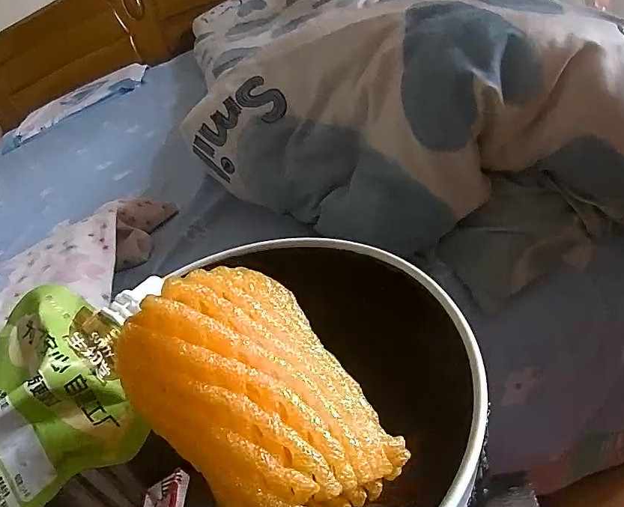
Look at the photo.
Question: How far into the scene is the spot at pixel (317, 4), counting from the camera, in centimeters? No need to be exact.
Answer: It's about 135 centimeters away.

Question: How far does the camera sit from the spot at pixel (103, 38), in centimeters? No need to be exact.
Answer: It's about 191 centimeters away.

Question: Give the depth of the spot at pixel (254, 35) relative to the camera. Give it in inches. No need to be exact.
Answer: I'd say 48 inches.

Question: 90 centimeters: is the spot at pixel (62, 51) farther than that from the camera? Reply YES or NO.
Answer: YES

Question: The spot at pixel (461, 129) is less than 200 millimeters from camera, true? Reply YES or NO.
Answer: NO

